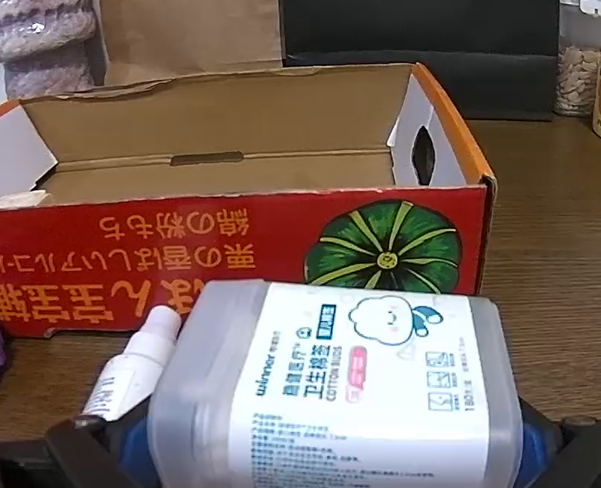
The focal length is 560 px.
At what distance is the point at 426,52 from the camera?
0.47m

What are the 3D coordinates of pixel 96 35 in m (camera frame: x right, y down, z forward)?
(-0.240, -0.244, 0.590)

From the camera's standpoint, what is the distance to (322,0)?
46.4 cm

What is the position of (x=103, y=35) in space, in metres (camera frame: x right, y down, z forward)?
(-0.231, -0.243, 0.590)

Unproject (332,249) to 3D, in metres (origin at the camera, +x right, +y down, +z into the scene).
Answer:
(0.012, 0.002, 0.204)

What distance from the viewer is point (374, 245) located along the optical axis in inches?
7.94

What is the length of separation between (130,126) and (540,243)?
1.028 ft

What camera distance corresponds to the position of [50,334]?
0.784ft

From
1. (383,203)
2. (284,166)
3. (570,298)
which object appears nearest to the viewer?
(383,203)

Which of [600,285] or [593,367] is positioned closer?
[593,367]

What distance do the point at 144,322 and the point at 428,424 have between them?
0.16 meters

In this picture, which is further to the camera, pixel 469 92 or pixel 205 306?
pixel 469 92

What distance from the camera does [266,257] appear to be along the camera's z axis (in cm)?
20.7

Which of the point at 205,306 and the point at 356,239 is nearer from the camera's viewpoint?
the point at 205,306

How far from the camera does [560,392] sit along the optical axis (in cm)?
19.1

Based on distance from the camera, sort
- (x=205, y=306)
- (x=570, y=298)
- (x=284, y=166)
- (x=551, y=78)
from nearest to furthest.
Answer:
(x=205, y=306) → (x=570, y=298) → (x=284, y=166) → (x=551, y=78)

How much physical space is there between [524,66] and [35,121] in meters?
0.43

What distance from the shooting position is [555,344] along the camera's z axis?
0.22 m

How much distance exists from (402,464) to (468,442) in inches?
0.52

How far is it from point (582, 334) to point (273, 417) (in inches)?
6.84

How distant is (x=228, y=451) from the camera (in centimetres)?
10.1

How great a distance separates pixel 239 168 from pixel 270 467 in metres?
0.33

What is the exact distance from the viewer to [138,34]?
21.40 inches
